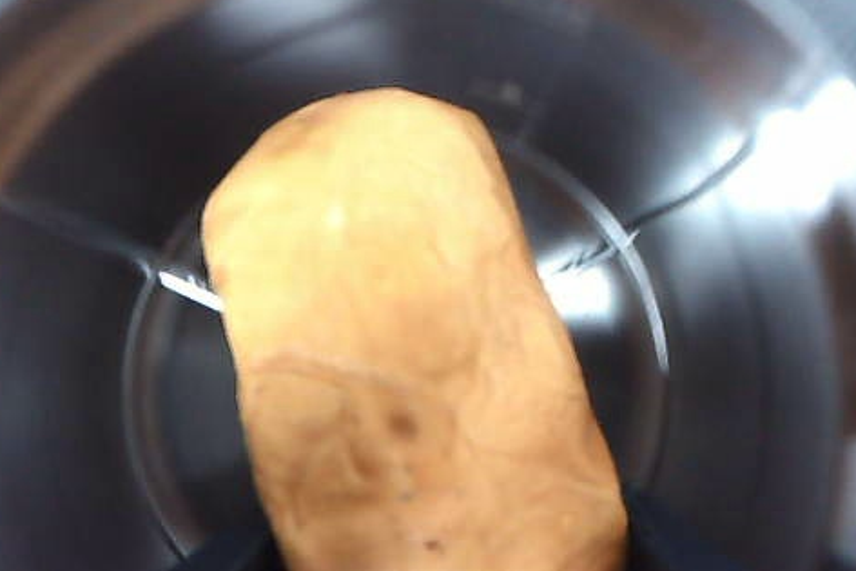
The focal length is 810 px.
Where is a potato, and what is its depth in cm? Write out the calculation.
Pixel: (434, 468)
Edge pixels: (251, 453), (571, 347)
Apparent size = √((571 - 251)² + (453 - 347)²) = 337 px
Real size ≈ 4.5 cm
Depth = focal length × real size / apparent size = 810 × 4.5 / 337 = 10.8 cm
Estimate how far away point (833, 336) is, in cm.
14.0
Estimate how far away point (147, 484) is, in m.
0.185
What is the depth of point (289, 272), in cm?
10.6
